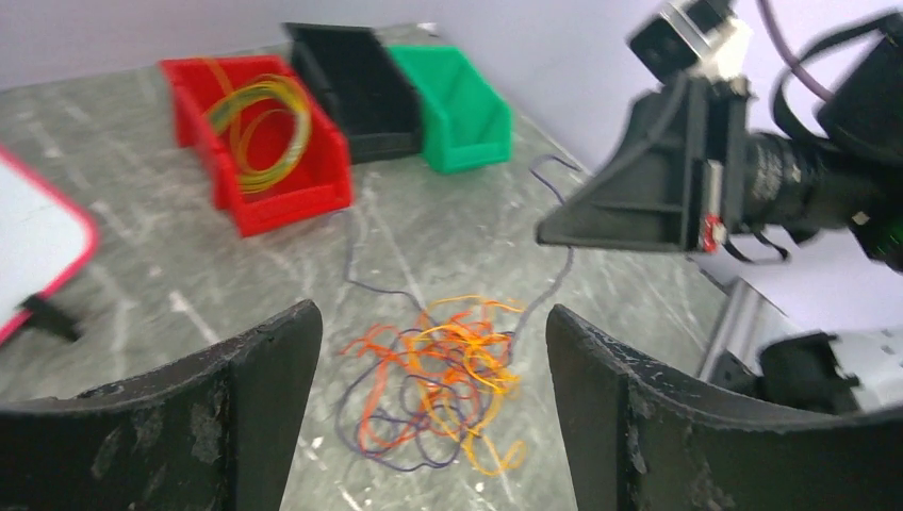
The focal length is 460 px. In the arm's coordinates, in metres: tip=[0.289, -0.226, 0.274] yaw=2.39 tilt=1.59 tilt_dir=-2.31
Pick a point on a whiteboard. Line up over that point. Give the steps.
Whiteboard: pixel (48, 231)
Going straight down, the gripper lands at: (311, 496)
Offset right in the picture: about -0.216 m
Offset up in the picture: about 0.130 m
Picture right, in the arm's axes = (cos(yaw), sin(yaw)) = (cos(2.39), sin(2.39)) = (-0.731, 0.683)
Picture up, in the arm's axes = (-sin(yaw), cos(yaw)) = (-0.683, -0.731)
Move = offset right * picture right + offset up * picture up = -0.216 * (-0.731, 0.683) + 0.130 * (-0.683, -0.731) = (0.069, -0.243) m
Target = tip + move = (0.289, -0.226) + (0.069, -0.243) = (0.358, -0.469) m
Distance to move = sqrt(0.069^2 + (-0.243)^2) = 0.253 m
Lined up already (within 0.02 m)? 0.253 >= 0.02, so no
